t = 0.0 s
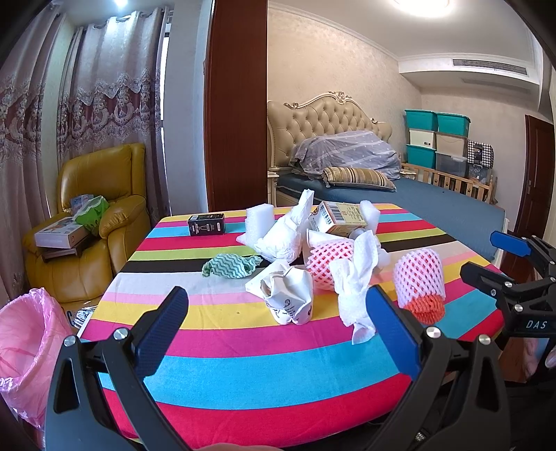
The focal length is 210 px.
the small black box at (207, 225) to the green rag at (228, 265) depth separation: 148 mm
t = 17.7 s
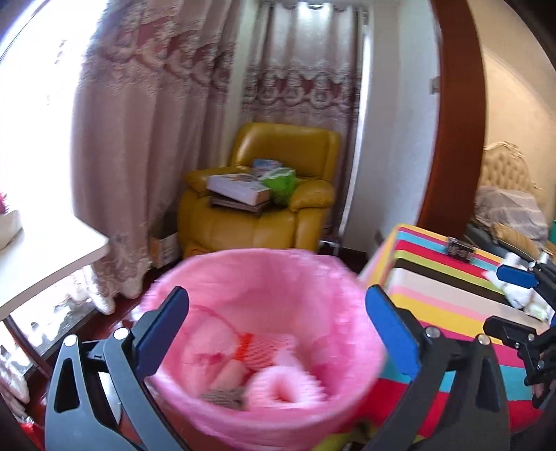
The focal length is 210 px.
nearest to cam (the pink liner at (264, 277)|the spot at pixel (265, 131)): the pink liner at (264, 277)
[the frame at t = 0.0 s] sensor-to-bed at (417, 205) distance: 1125 mm
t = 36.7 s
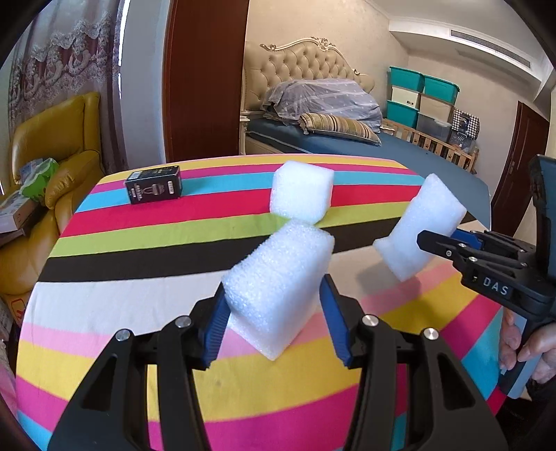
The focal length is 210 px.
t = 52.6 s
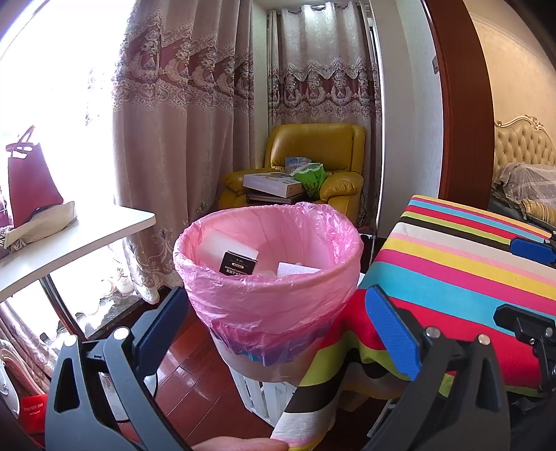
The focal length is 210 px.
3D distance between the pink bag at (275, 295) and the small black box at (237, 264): 101 mm
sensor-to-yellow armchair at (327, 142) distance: 1576 mm
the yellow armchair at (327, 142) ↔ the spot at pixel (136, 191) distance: 1388 mm
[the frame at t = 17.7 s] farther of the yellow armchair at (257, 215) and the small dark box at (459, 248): the yellow armchair
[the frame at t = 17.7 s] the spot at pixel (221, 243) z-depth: 1104 mm
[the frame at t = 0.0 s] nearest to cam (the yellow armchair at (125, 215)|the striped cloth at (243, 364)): the striped cloth
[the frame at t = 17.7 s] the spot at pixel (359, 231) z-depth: 1732 mm
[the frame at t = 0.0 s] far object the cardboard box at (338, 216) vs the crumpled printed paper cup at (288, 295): the cardboard box
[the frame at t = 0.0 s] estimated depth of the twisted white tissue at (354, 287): 220 mm
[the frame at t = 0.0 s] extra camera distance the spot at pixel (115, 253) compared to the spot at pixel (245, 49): 135 mm
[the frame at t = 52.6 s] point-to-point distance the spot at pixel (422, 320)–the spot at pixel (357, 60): 2082 mm
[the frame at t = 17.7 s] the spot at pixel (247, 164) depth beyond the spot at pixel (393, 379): 1492 mm
